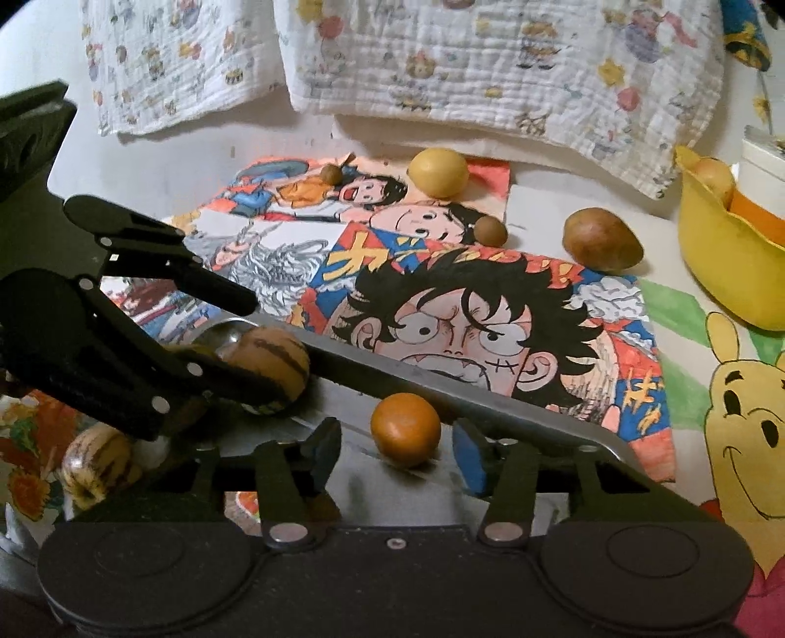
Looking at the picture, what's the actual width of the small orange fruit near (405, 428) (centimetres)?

Something like 3.3 cm.

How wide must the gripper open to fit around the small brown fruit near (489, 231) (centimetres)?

Best guess: 3.0 cm.

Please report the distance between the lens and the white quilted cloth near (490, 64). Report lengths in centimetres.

Maybe 28.1 cm.

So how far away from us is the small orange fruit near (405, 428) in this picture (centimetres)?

Close to 16.6 cm.

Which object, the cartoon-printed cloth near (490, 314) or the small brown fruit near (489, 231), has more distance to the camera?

the small brown fruit

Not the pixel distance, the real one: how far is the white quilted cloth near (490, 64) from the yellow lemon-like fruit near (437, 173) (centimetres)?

13.3 cm

